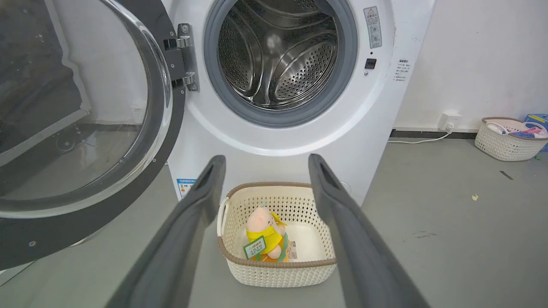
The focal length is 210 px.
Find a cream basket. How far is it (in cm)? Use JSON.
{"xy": [288, 197], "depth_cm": 61.7}
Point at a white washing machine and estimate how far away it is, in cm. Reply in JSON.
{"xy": [261, 81], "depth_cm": 83.4}
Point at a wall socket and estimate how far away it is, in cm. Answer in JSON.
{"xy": [451, 116], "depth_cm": 108.5}
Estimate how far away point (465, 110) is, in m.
1.102
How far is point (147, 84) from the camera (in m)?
0.342
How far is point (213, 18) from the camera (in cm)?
42.4
